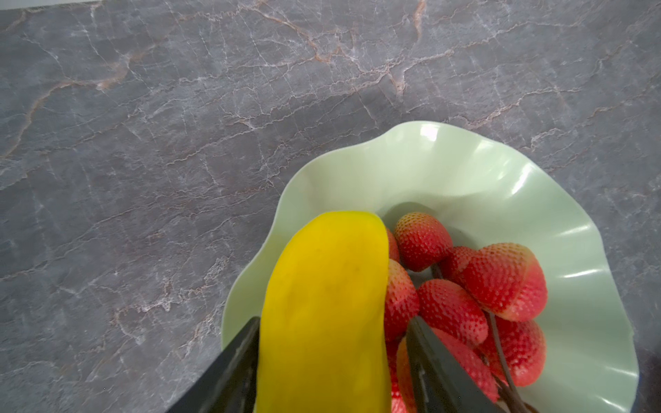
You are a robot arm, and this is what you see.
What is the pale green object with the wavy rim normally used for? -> It is normally used for holding or serving food.
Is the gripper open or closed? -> The gripper is open, with a gap between its two dark fingers.
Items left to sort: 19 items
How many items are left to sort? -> There are 19 items left to sort.
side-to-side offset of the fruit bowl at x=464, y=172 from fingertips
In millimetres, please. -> right 89
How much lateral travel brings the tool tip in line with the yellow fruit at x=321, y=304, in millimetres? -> left 4
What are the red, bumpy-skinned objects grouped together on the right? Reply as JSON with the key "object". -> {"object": "lychees"}
